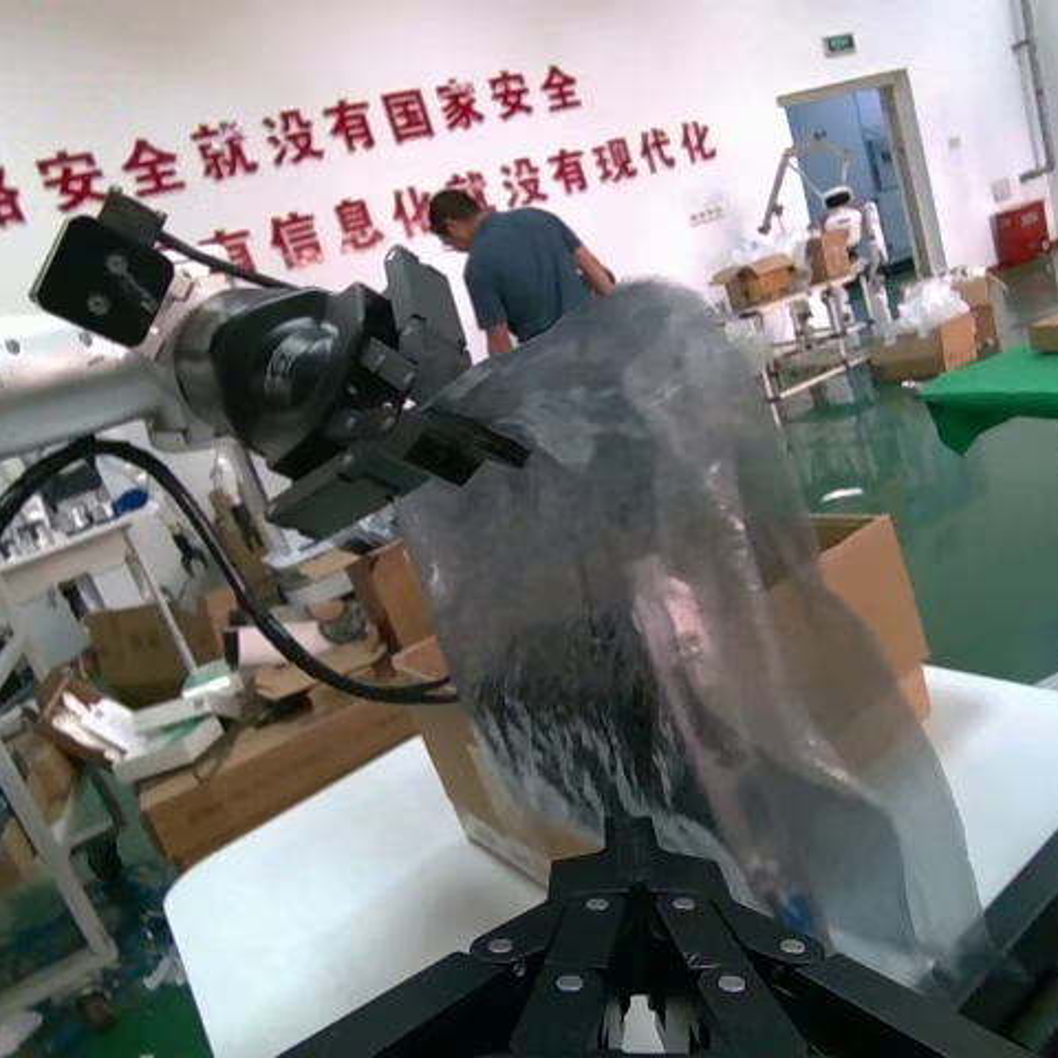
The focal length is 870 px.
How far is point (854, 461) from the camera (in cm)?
385.7
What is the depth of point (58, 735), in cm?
189.1
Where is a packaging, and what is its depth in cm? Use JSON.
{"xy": [761, 281], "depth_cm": 479.1}
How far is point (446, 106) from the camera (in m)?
5.068
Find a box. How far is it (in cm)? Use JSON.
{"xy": [951, 347], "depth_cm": 458.7}
